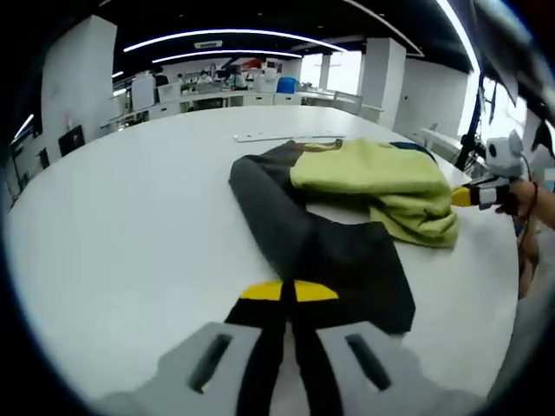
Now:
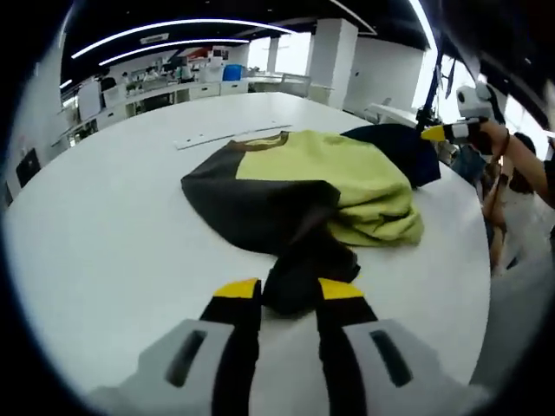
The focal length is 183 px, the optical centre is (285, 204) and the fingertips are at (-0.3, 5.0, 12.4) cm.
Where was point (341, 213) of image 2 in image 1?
[387, 204]
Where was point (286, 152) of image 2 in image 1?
[341, 155]
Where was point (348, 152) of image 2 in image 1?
[398, 159]
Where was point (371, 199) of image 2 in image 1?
[416, 192]
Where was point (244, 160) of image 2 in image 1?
[302, 158]
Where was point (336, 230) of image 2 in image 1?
[383, 221]
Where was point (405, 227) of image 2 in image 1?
[446, 225]
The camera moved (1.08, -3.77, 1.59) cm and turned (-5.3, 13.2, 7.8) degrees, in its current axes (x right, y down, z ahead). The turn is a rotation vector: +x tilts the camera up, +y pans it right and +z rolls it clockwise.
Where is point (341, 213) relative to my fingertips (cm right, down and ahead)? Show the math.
Same point in image 1: (387, 204)
Lens distortion: noticeable, but triangulation still works here
With the camera's turn undone = (387, 204) rotated by (5.3, -13.2, -7.8) degrees = (336, 178)
Disparity in y = 178 - 213 = -35 px
Pixels from centre = 178 - 204 = -26 px
Depth = (focal length × move down - pixels from centre × move ahead) / disparity = (183 × (-3.77) - (-26) × 1.59) / (-35) = (-689.91 - (-41.34)) / (-35) = -648.57 / (-35) = 18.5 cm
Right of the camera ≈ 5.8 cm
Down from the camera ≈ 1.0 cm
Offset = (right, down, depth) - fingertips = (5.8, 1.0, 18.5) - (-0.3, 5.0, 12.4) = (6.1, -4.0, 6.1) cm
Would closing now pinch that exact spot? no
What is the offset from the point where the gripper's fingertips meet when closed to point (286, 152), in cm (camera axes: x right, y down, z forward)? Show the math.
Same point in image 1: (341, 155)
Lens distortion: too large to triangulate
Depth ≈ 31.0 cm
Right of the camera = (x - centre x) × depth / focal length = (286 - 285) × 31.0 / 183 = 0.2 cm
Down from the camera = (y - centre y) × depth / focal length = (152 - 204) × 31.0 / 183 = -8.8 cm
Offset = (right, down, depth) - fingertips = (0.2, -8.8, 31.0) - (-0.3, 5.0, 12.4) = (0.5, -13.8, 18.6) cm
Would closing now pinch that exact spot? no
